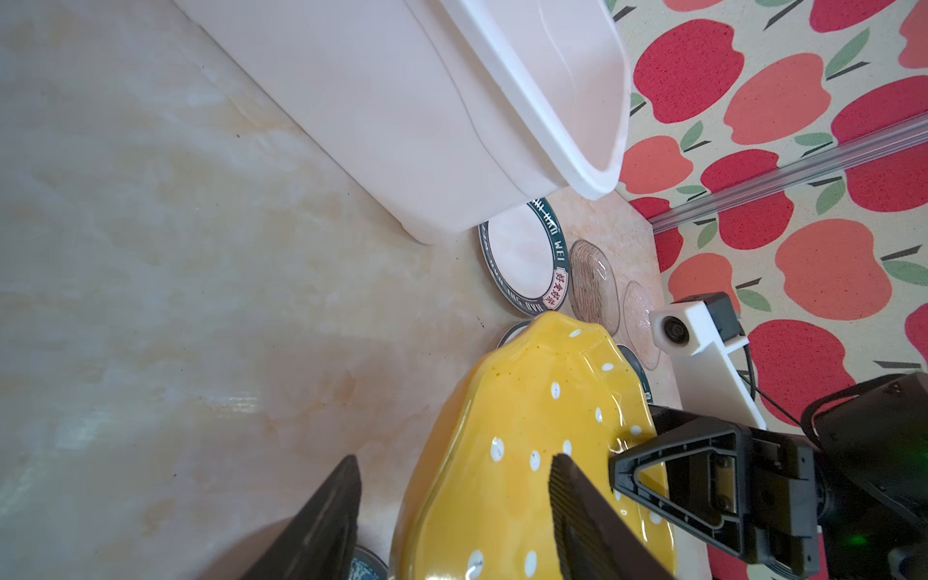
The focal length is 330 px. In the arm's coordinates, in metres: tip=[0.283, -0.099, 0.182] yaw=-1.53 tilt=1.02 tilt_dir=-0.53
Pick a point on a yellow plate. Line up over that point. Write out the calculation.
Yellow plate: at (549, 397)
Spot straight below the gripper: (291, 432)
Offset right in the image ≈ 0.076 m
Offset up in the image ≈ 0.020 m
Image right, in the arm's axes = (cos(yaw), sin(yaw)) = (cos(-1.53), sin(-1.53)) = (0.041, -0.999)
Image up, in the arm's axes = (-sin(yaw), cos(yaw)) = (0.999, 0.041)
Move = offset right × image right + offset up × image up = 0.076 × (0.041, -0.999) + 0.020 × (0.999, 0.041) = (0.023, -0.075) m
New position = tip + move = (0.283, -0.099) + (0.023, -0.075) = (0.306, -0.174) m
Distance to move = √(0.023² + (-0.075)²) = 0.078 m
Already lined up (within 0.02 m)? 0.078 ≥ 0.02, so no
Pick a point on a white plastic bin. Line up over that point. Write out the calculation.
White plastic bin: at (462, 101)
Spot straight below the gripper: (291, 432)
Offset right in the image ≈ 0.029 m
Offset up in the image ≈ 0.174 m
Image right, in the arm's axes = (cos(yaw), sin(yaw)) = (cos(-1.53), sin(-1.53)) = (0.041, -0.999)
Image up, in the arm's axes = (-sin(yaw), cos(yaw)) = (0.999, 0.041)
Move = offset right × image right + offset up × image up = 0.029 × (0.041, -0.999) + 0.174 × (0.999, 0.041) = (0.175, -0.022) m
New position = tip + move = (0.283, -0.099) + (0.175, -0.022) = (0.458, -0.121) m
Distance to move = √(0.175² + (-0.022)²) = 0.176 m
Already lined up (within 0.02 m)? 0.176 ≥ 0.02, so no
